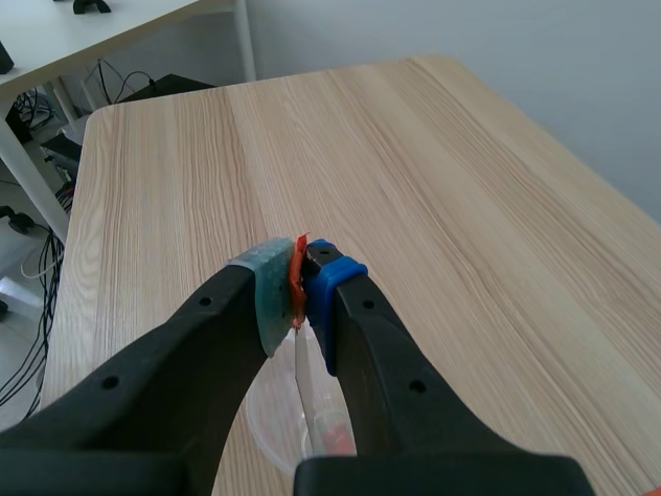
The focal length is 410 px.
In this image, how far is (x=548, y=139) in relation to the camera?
1.761ft

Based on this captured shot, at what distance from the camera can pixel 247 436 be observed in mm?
297

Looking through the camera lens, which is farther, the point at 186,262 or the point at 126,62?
the point at 126,62

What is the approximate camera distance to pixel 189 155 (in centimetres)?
53.4

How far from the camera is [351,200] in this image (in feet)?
1.526

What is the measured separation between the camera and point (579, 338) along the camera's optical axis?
1.114ft

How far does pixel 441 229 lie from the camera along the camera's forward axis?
0.431m

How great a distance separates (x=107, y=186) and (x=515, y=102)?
81.8 cm

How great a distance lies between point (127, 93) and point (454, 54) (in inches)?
44.37

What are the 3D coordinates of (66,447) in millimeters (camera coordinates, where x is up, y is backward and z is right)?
(-26, -53, -34)

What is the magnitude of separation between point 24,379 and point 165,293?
108.3 centimetres

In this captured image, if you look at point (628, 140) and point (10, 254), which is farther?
point (10, 254)

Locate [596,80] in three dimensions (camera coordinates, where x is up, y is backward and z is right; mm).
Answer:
(323, -766, 512)

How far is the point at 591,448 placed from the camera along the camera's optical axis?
282 millimetres

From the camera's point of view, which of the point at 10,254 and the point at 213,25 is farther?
the point at 10,254

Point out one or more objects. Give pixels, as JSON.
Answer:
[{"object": "beaker", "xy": [271, 421]}]

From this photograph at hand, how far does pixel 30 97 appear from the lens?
6.668 feet

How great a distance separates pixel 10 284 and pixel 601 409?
1.672 m
